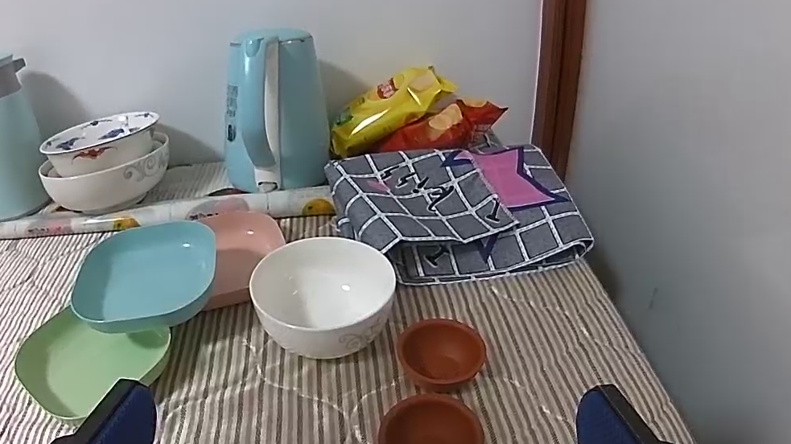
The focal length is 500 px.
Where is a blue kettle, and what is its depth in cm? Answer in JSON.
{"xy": [278, 132], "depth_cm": 57.8}
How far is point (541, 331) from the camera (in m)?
0.433
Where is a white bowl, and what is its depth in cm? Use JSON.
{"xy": [323, 292], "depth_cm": 45.1}
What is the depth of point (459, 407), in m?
0.332
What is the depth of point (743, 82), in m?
0.353
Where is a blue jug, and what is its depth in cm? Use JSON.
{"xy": [2, 132], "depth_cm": 54.7}
